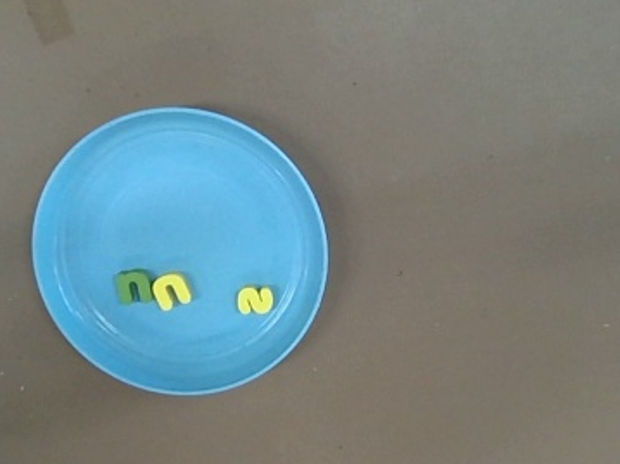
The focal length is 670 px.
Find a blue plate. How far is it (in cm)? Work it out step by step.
Position in the image: (171, 188)
Endpoints: (33, 251), (327, 251)
Size in the image = 327 − 33 = 294 px
True size ≈ 19.7 cm
Distance = focal length × true size / size in the image = 670 × 19.7 / 294 = 44.9 cm
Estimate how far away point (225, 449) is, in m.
0.52
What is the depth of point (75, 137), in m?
0.45
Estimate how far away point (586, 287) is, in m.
0.47
